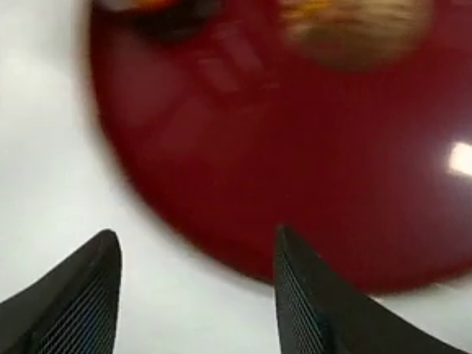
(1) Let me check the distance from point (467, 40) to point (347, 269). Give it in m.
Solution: Roughly 0.131 m in a straight line.
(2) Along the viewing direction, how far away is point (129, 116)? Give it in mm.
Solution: The camera is 364 mm from point (129, 116).
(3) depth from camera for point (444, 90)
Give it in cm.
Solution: Approximately 32.2 cm.
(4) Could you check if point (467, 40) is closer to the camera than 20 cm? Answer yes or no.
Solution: No
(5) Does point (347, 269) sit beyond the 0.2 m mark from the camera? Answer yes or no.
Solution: Yes
